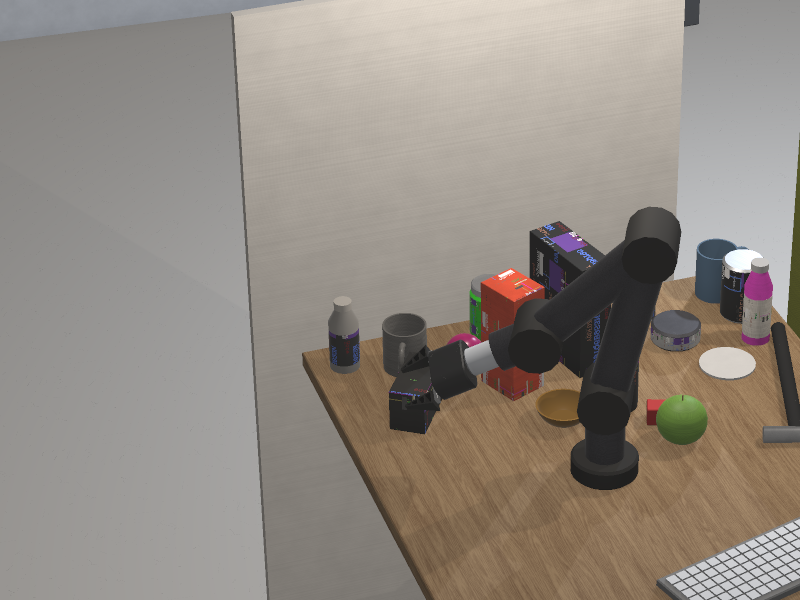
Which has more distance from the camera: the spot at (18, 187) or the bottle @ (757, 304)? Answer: spot at (18, 187)
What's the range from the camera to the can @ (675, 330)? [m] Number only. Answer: 4.47
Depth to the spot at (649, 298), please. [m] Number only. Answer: 3.97
